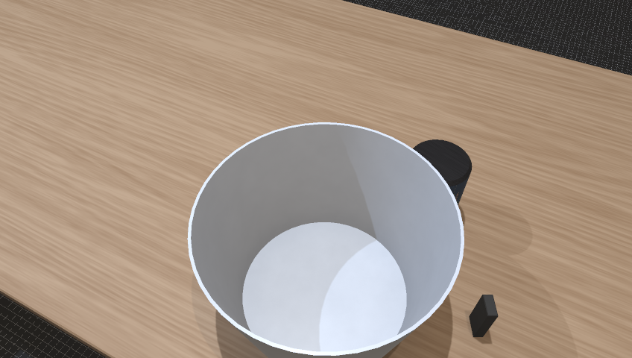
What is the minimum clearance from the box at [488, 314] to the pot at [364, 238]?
2.3 in
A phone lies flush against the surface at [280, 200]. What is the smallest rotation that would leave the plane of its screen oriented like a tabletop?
80°
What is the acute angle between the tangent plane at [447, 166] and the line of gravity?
90°
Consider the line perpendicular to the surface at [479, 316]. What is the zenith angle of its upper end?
90°
